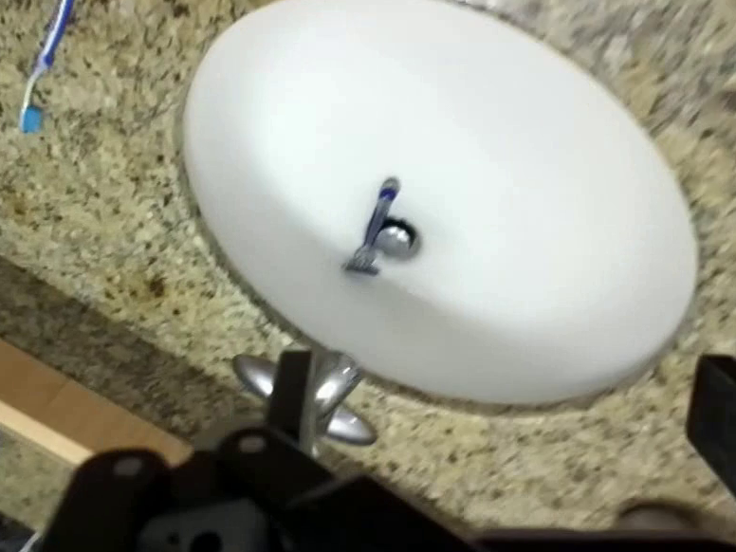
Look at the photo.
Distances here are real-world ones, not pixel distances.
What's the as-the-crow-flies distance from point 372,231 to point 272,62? Looks like 0.146 m.
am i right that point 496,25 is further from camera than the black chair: I don't see a black chair.
